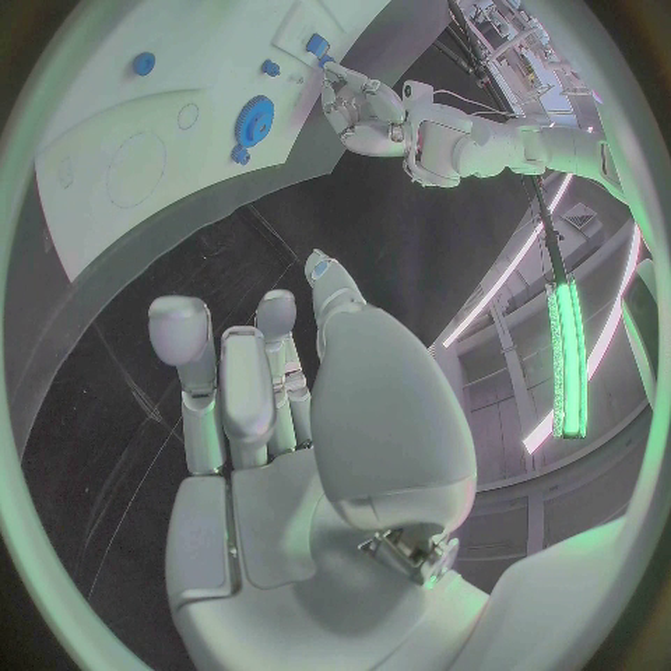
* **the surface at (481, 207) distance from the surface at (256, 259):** 1117 mm.
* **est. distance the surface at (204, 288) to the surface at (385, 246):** 826 mm.
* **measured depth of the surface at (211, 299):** 673 mm.
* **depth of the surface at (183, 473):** 496 mm.
